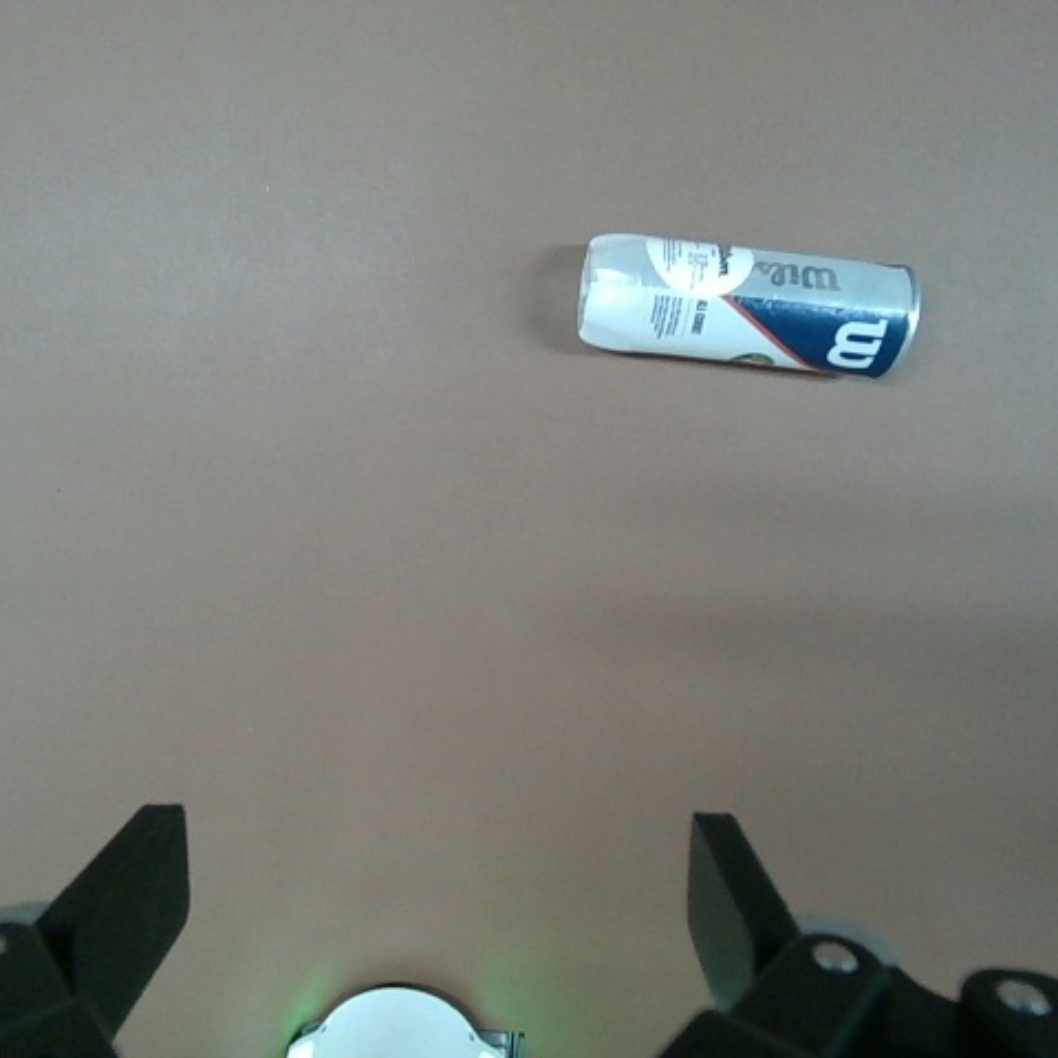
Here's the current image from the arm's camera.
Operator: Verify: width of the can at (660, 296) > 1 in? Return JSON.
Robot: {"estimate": true}
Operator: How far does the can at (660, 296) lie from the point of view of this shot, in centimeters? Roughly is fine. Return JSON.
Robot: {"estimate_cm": 54}
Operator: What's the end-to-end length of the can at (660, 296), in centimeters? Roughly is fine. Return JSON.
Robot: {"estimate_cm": 22}
